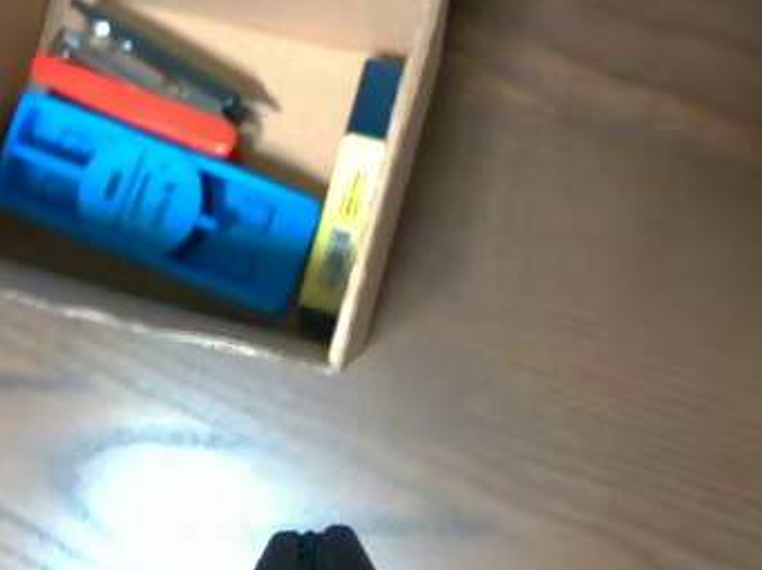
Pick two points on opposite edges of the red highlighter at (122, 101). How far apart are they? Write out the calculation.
Physical size ~ 9.7 cm
Edges: (32, 69), (236, 143)
Size in the image = sqrt((236 - 32)**2 + (143 - 69)**2) = 217 px
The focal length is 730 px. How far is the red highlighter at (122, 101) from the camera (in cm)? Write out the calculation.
Depth = focal length * physical size / size in the image = 730 * 9.7 / 217 = 32.6 cm
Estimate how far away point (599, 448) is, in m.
0.31
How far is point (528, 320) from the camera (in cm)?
31.5
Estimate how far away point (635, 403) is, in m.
0.31
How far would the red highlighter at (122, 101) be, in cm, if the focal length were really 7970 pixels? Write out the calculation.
Depth = focal length * physical size / size in the image = 7970 * 9.7 / 217 = 356.3 cm
